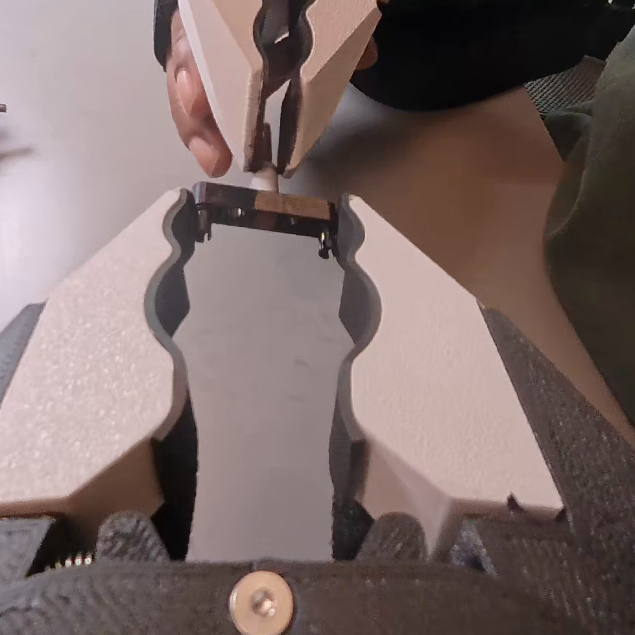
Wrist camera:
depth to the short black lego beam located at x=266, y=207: 130 millimetres.
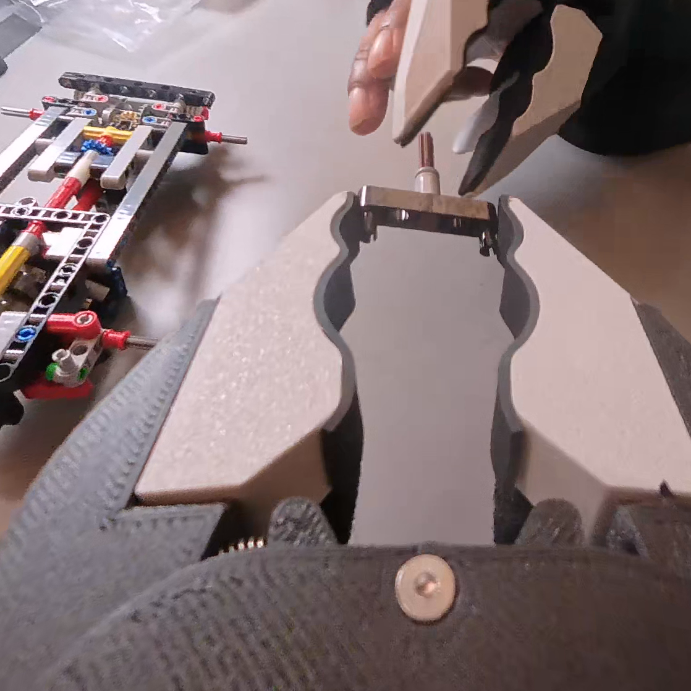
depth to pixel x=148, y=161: 268 millimetres.
